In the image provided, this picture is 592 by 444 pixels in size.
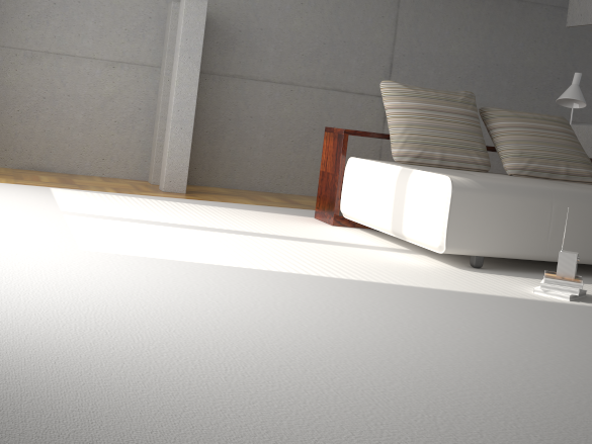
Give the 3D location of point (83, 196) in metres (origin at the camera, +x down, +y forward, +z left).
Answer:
(-0.19, 6.52, 1.55)

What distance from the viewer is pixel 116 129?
834 cm

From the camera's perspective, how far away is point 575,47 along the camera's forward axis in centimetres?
979

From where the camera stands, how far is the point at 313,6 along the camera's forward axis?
878 centimetres

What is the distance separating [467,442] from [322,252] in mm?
2967

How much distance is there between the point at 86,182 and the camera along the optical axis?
25.0 ft

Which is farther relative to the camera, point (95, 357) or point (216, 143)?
point (216, 143)

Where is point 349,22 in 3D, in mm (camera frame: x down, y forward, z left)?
(-2015, 8923, -543)

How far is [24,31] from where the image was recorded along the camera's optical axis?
7.95m

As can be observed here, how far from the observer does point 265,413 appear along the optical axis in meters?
2.26

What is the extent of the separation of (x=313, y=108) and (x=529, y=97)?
2499mm

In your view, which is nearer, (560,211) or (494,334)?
(494,334)

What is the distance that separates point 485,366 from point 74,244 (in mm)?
2241

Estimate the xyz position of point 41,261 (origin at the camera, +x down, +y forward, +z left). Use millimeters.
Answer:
(168, 3857, 1093)

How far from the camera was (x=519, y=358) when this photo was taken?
317 centimetres

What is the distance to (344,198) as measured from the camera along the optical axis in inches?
255

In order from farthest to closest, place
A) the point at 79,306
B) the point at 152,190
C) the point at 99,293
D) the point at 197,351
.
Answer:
the point at 152,190
the point at 99,293
the point at 79,306
the point at 197,351

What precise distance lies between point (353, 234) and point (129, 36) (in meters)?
3.35

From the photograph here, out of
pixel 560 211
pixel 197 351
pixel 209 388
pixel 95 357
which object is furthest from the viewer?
pixel 560 211

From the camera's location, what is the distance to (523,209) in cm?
522

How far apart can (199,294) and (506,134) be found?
3.81m

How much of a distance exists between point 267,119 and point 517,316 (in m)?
5.20
